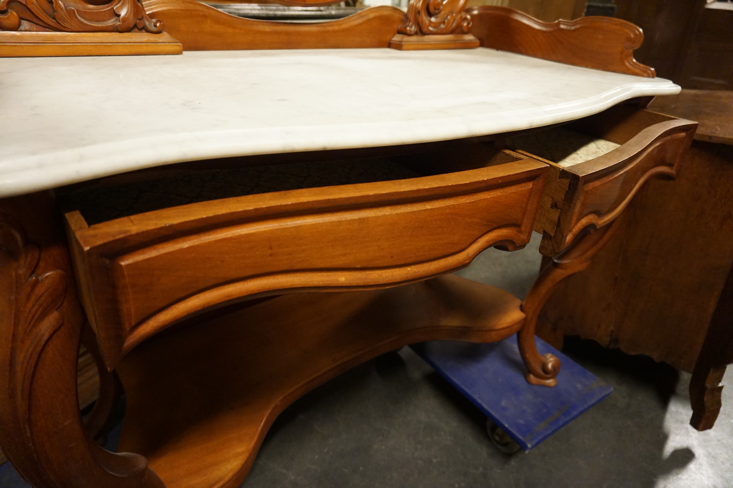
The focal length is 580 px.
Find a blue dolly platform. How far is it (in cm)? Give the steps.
Location: (512, 388)
Opposite edges: (411, 346), (587, 409)
Span in pixels = sqrt((587 - 411)^2 + (409 - 346)^2) = 187 px
Physical span ≈ 40.6 cm
Distance = focal length * physical span / span in pixels = 580 * 40.6 / 187 = 125.9 cm
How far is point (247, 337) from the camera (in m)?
1.229
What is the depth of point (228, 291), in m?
0.648
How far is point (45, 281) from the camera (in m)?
0.613
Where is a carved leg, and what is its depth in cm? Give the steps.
Location: (542, 295)
Opposite edges: (527, 380), (612, 223)
Span in pixels = sqrt((612 - 527)^2 + (380 - 223)^2) = 179 px
Physical span ≈ 35.5 cm
Distance = focal length * physical span / span in pixels = 580 * 35.5 / 179 = 115.0 cm
